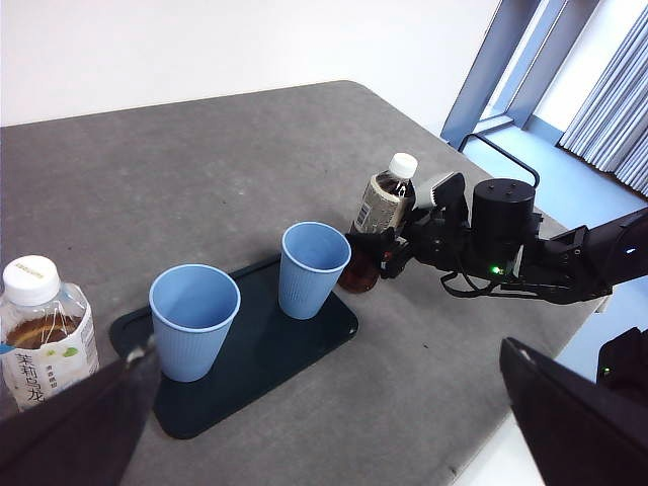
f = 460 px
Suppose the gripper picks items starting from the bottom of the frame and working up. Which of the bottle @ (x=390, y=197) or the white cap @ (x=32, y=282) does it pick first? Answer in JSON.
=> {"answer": "the white cap"}
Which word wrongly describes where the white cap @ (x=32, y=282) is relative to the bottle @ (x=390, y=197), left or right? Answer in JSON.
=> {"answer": "right"}
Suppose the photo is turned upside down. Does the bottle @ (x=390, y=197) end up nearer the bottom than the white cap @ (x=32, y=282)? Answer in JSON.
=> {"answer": "yes"}
